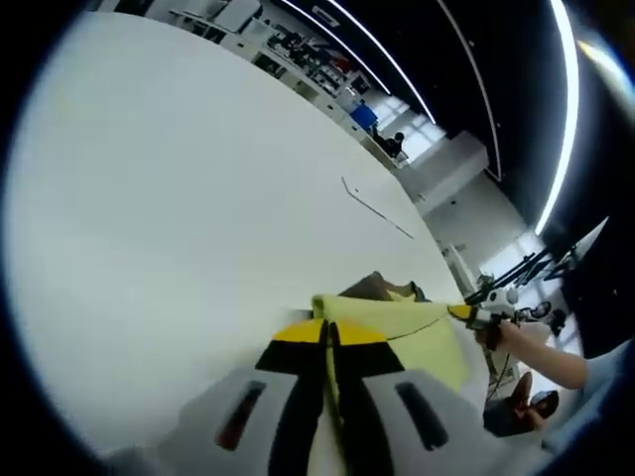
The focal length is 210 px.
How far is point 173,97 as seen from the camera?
6.51 inches

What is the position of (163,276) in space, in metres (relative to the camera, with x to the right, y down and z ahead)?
(-0.090, 0.023, 0.087)

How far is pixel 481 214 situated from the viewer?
12.679 ft

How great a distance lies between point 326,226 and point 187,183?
0.525 ft

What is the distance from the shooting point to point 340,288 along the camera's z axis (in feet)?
0.64

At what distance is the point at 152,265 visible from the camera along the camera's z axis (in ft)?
0.28

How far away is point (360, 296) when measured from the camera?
19.8cm

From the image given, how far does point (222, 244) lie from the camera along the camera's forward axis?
13.1cm

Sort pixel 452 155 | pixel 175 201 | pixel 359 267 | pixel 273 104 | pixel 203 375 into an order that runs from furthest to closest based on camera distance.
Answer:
pixel 452 155, pixel 273 104, pixel 359 267, pixel 175 201, pixel 203 375

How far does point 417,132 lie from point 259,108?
233.53 inches

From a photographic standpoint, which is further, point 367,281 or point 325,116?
point 325,116

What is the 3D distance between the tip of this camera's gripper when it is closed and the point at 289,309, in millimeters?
28

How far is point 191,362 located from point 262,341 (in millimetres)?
47

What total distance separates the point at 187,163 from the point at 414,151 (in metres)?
5.75

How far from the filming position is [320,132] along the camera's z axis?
51.9 centimetres

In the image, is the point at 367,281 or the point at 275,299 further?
the point at 367,281

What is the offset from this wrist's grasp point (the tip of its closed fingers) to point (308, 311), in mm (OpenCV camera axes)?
(-12, 8, 25)

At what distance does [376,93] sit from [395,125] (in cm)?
171.4

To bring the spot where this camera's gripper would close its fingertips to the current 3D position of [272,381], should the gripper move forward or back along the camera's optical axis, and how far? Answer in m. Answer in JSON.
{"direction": "back", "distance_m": 0.065}

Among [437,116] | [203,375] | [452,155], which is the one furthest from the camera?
[437,116]

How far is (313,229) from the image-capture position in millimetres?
221

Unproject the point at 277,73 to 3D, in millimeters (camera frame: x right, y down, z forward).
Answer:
(-1078, -3485, 3491)

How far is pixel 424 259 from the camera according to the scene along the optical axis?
1.673ft

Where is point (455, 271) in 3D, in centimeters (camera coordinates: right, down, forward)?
(152.4, 44.2, 210.9)

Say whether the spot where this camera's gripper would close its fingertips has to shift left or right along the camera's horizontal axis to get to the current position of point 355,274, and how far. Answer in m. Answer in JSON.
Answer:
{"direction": "right", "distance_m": 0.035}

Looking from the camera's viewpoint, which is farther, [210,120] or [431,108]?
[431,108]

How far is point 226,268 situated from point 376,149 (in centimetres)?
279.1
